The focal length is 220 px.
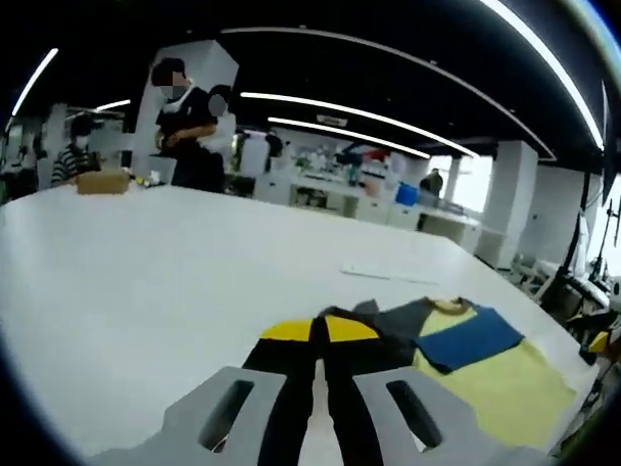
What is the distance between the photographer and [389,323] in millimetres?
343

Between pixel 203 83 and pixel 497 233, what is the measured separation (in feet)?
16.303

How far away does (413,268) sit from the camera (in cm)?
61.4

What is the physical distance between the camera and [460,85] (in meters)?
2.089

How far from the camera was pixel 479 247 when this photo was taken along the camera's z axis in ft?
10.804

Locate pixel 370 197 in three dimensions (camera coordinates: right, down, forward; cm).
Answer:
(66.5, -39.1, 233.6)

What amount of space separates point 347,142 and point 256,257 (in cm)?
652.6

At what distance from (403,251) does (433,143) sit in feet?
20.620

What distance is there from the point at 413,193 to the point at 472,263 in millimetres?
1926

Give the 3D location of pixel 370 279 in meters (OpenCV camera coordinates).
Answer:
(0.144, 0.114, 0.506)

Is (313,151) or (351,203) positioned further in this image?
(313,151)

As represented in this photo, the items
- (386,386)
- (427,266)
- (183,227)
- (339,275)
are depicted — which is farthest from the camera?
(427,266)

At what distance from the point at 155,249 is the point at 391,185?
2.513m

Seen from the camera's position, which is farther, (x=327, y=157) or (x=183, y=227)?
(x=327, y=157)

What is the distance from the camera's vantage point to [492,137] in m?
3.147

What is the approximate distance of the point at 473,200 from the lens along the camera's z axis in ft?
13.456

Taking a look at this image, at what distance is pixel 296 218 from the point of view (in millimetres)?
920

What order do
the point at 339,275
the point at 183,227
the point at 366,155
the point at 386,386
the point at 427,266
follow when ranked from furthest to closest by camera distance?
the point at 366,155 > the point at 427,266 > the point at 183,227 > the point at 339,275 > the point at 386,386

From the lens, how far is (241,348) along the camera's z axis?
247 mm

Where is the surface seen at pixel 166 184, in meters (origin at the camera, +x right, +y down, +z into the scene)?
(-0.881, -0.286, 1.094)

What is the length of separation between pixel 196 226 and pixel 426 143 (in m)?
6.783

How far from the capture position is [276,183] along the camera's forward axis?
7.562 feet

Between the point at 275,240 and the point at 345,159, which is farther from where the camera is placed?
the point at 345,159
